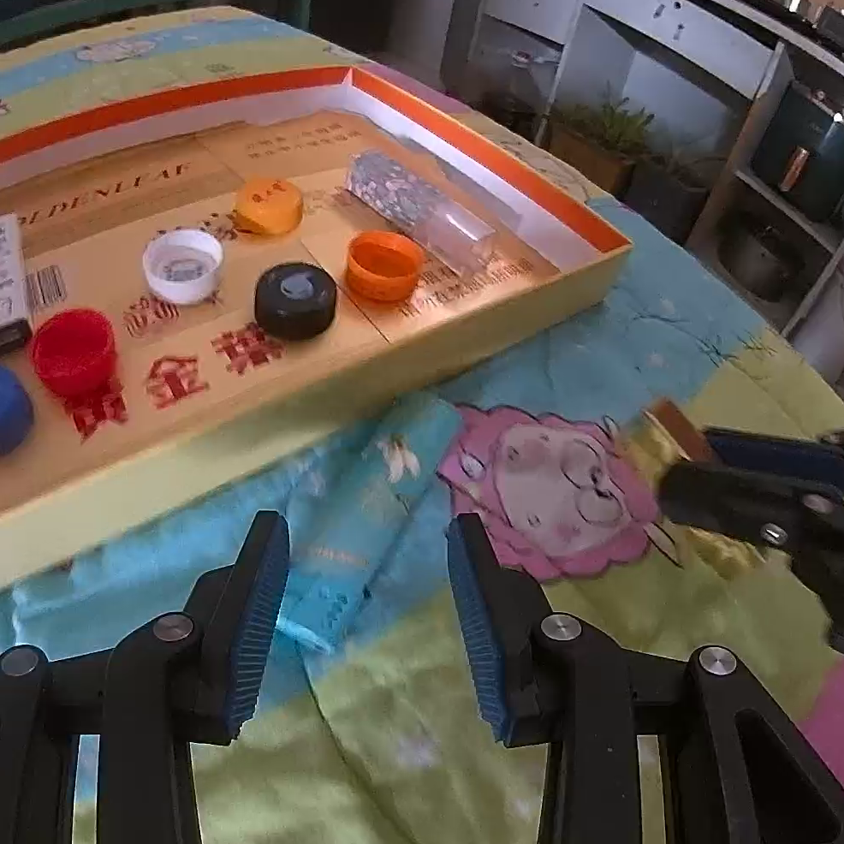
Input: Drawing a vertical divider line midway between the white cap at (x=184, y=260) and the orange cap at (x=383, y=260), which side of it is the white cap at (x=184, y=260) on, right or left?
Output: left
Input: A crop window is centered on the orange cap at (x=383, y=260). To re-center it on the white cap at (x=184, y=260), which way should it slide, right or left?
Output: left
